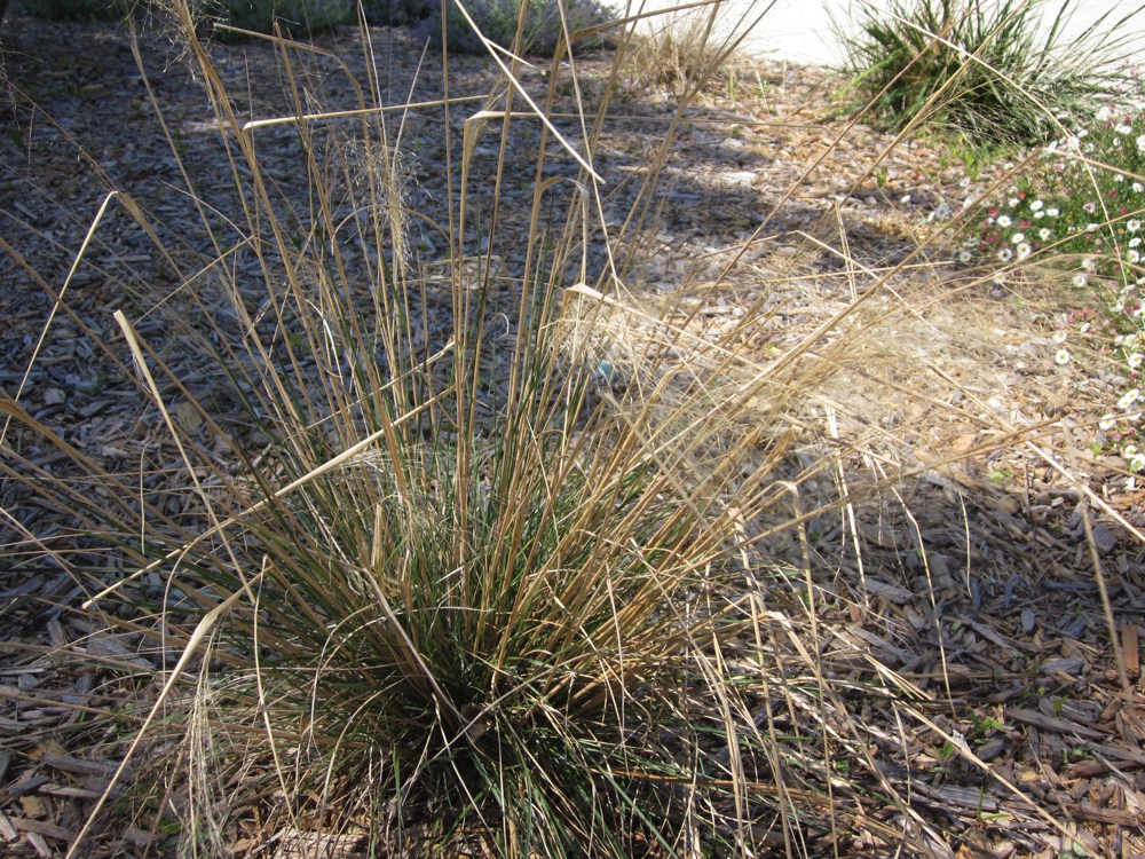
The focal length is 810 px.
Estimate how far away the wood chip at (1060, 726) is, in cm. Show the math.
Opposite edges: (1005, 711), (1103, 737)
Real size ≈ 22.2 cm
Size in pixels = √((1103 - 1005)² + (737 - 711)²) = 101 px
Distance = focal length · real size / size in pixels = 810 · 22.2 / 101 = 178.0 cm
